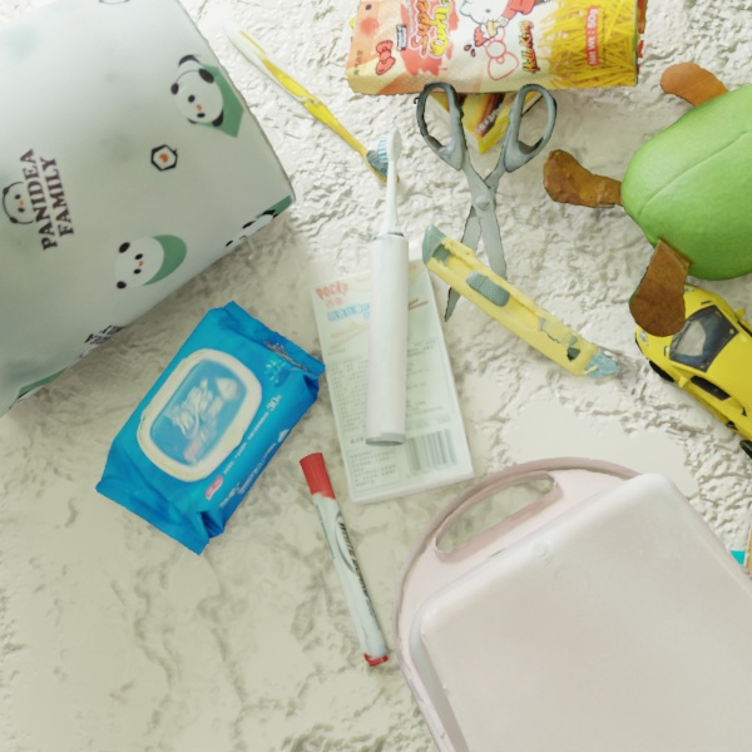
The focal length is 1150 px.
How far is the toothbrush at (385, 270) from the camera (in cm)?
77.7
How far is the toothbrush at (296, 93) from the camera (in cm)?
85.1
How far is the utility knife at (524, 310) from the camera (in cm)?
79.4
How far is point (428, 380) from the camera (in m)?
0.776
